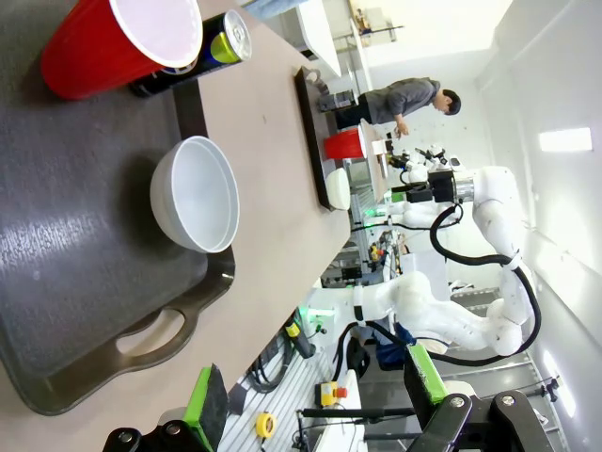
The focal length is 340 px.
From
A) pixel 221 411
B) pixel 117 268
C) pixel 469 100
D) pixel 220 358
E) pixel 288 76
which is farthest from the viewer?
pixel 469 100

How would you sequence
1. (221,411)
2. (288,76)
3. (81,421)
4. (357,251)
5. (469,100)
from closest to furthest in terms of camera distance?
(221,411)
(81,421)
(288,76)
(357,251)
(469,100)

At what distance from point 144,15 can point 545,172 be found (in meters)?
4.163

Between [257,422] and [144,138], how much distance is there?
68.4 centimetres

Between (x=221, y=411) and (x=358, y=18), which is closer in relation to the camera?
(x=221, y=411)

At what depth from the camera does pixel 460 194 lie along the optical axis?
2.503ft

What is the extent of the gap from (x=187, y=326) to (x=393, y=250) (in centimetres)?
317.5

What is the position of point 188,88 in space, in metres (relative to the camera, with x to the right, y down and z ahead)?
(-0.125, -0.172, 0.370)

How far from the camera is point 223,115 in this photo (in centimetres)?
48.5

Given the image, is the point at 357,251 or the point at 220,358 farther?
the point at 357,251

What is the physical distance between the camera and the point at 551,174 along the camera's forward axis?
2950 mm

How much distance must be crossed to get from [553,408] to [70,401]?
15.098 ft

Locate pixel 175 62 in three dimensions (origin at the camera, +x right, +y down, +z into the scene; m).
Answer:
(-0.078, -0.113, 0.198)

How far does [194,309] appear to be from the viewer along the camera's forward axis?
1.089 ft

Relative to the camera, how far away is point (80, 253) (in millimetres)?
237

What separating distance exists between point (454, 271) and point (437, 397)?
501.1 centimetres

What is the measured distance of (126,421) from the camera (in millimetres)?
249

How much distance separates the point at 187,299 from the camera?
1.146ft

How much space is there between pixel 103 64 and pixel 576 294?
403.8cm

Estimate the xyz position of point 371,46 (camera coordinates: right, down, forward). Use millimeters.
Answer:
(1166, -2803, 4519)

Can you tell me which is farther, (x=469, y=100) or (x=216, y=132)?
(x=469, y=100)

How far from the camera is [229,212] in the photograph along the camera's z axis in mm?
377

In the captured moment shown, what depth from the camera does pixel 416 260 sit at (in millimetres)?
2901
